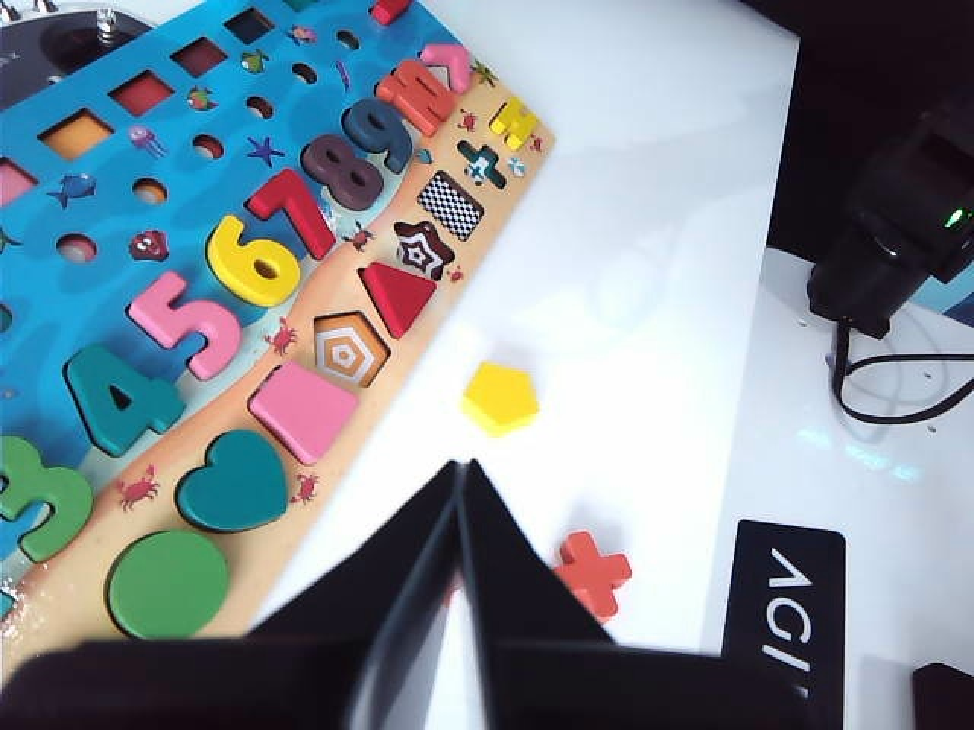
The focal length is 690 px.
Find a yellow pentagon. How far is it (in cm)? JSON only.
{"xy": [498, 399], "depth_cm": 32.2}
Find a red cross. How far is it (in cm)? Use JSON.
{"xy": [589, 574], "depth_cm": 28.4}
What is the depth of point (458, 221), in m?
0.384
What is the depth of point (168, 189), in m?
0.291
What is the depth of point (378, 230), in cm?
34.7
